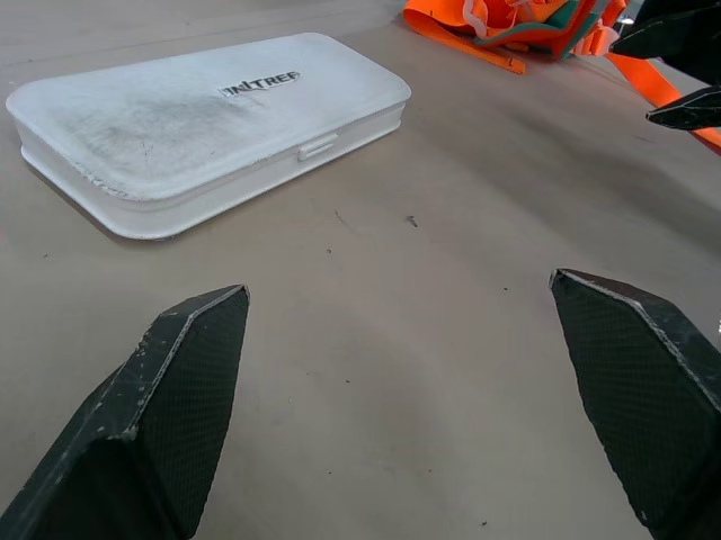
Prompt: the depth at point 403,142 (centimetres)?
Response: Roughly 26.9cm from the viewpoint.

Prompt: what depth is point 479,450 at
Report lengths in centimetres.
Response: 14.0cm from the camera.

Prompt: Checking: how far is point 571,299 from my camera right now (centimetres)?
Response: Point 571,299 sits about 9.2cm away.

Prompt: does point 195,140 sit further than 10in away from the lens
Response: no

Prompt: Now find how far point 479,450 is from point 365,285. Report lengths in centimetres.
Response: The distance is about 7.4cm.

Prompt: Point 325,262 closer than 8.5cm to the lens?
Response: no

